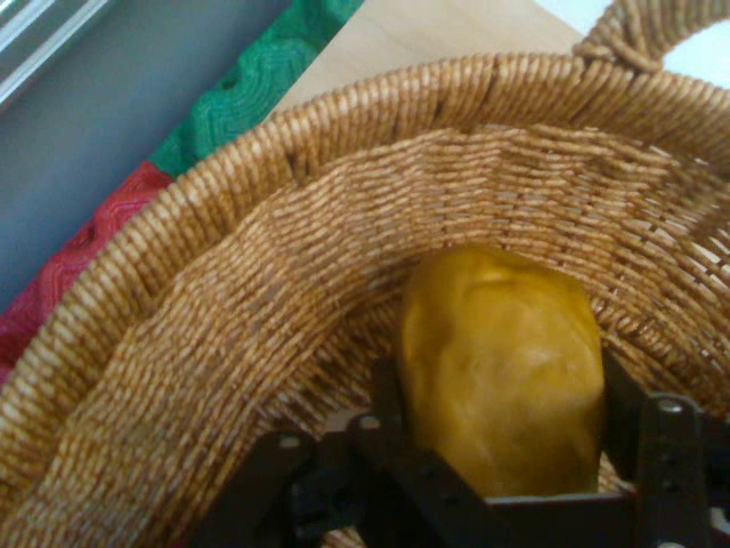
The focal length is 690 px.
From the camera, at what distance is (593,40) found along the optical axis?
187 mm

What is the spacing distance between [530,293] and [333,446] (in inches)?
2.38

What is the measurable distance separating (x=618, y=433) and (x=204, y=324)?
0.366 ft

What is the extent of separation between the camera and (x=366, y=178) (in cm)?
20.2

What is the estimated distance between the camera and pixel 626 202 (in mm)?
219

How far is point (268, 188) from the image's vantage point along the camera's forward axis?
18.5 cm

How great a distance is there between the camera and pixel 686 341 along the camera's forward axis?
23.1cm

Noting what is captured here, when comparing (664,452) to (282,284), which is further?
(282,284)

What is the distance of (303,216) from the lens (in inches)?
7.84

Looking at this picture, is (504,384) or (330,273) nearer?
(504,384)

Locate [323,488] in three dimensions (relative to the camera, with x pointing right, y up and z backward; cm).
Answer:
(-0.8, -4.1, -13.2)

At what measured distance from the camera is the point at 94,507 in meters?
0.182

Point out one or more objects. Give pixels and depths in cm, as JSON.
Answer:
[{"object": "yellowish potato", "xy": [501, 364], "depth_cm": 15.5}]

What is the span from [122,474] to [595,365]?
0.127 m

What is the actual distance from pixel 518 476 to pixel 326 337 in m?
0.090

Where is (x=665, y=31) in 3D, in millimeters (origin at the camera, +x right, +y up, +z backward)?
(76, 61, -177)

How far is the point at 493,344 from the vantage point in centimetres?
15.6
